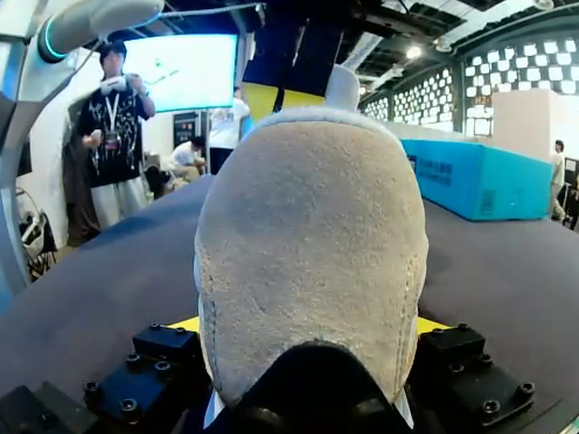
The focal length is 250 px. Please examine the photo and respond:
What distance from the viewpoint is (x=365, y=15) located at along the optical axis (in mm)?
100

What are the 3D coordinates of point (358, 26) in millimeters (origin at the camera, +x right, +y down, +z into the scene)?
(39, -116, 111)

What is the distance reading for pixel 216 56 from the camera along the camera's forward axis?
1583 mm

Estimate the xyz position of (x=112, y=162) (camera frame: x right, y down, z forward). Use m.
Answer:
(-1.049, -0.323, 1.150)

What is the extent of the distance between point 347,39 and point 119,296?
0.264 m

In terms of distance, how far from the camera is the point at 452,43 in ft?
13.680

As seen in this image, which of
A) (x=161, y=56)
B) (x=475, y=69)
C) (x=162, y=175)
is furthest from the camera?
(x=475, y=69)

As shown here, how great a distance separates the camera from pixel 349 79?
12.4 centimetres

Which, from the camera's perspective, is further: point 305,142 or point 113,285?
point 113,285

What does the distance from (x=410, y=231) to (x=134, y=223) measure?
43.6 cm

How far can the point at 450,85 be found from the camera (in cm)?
513.7

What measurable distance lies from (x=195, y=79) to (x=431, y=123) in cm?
668.9

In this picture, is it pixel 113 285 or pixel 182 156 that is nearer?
pixel 113 285

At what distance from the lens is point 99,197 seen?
3.748ft

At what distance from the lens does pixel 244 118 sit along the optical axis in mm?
2907

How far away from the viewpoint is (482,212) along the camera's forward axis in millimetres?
349

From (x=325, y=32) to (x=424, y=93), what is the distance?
26.353 ft

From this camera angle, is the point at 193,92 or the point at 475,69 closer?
the point at 193,92

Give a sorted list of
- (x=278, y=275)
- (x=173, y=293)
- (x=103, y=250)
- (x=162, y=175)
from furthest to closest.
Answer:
1. (x=162, y=175)
2. (x=103, y=250)
3. (x=173, y=293)
4. (x=278, y=275)

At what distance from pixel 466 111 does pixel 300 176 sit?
7.346 meters

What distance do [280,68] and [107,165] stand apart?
58.23 inches

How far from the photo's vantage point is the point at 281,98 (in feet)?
0.418

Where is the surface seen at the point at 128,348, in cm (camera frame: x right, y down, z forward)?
(-11.0, 8.5, 12.1)
